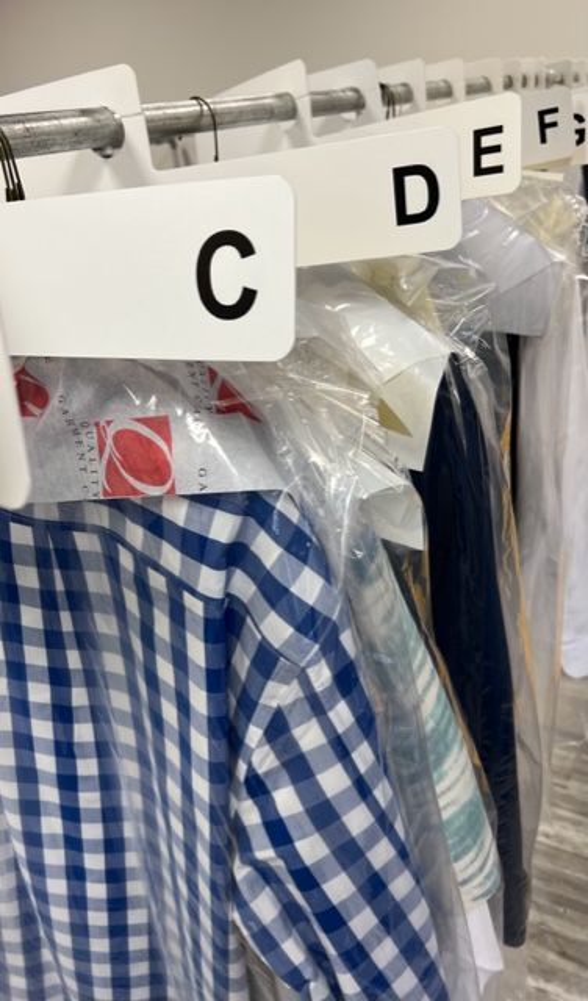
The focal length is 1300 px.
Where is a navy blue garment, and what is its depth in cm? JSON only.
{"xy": [474, 615], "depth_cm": 127.0}
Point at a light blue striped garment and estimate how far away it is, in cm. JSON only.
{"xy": [437, 713], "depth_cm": 112.3}
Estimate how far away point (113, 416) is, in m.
0.975
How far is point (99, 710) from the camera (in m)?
1.122
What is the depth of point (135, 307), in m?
0.886
